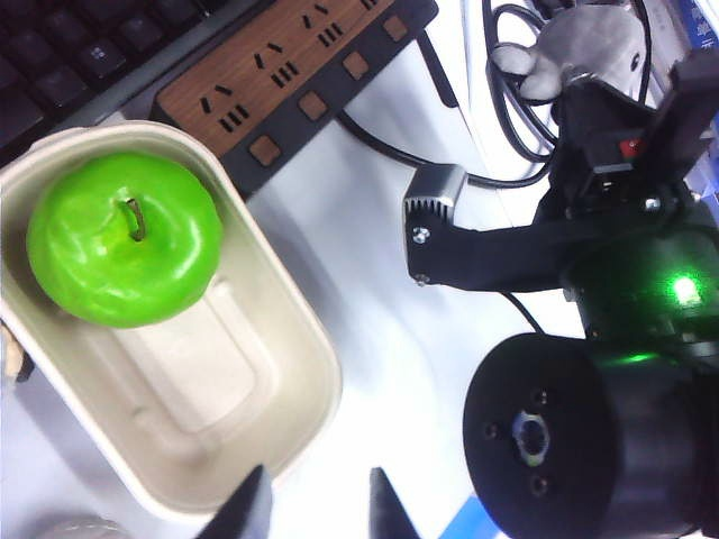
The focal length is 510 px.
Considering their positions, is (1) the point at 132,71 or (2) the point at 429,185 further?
(1) the point at 132,71

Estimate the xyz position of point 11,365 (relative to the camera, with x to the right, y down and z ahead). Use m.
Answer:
(-0.146, 0.039, 0.208)

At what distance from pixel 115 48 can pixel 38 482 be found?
0.21m

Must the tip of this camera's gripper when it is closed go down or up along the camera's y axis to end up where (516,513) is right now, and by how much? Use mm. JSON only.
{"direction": "down", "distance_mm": 37}

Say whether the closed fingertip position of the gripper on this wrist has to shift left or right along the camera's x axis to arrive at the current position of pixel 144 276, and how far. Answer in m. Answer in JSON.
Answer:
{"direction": "left", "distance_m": 0.086}

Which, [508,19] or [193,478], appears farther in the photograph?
[508,19]

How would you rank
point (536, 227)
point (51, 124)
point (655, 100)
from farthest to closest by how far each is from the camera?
point (655, 100), point (51, 124), point (536, 227)

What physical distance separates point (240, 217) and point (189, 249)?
0.04m

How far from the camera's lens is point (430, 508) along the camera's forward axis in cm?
35.5

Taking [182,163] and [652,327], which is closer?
[652,327]

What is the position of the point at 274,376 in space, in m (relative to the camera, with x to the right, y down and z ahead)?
(-0.056, 0.063, 0.304)

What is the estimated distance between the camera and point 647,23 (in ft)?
1.73

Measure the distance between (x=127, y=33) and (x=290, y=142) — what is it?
0.09 m

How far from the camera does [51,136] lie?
22.2 cm

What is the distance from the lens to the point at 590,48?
10.24 inches

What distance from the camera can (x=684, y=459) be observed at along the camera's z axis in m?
0.13

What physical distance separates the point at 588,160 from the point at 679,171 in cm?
3.2

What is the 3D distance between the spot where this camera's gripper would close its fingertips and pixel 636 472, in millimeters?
83

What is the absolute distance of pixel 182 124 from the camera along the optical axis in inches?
10.50

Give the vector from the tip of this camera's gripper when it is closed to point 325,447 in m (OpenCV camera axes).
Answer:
(-0.018, 0.073, 0.226)

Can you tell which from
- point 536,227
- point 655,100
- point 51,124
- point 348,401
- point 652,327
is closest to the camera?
point 652,327

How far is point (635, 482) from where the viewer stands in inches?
5.02

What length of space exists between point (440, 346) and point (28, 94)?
28.4 cm

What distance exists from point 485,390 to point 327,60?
0.737ft

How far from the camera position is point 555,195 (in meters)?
0.24

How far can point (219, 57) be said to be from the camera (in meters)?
0.28

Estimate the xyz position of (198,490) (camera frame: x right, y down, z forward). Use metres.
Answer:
(-0.084, 0.108, 0.252)
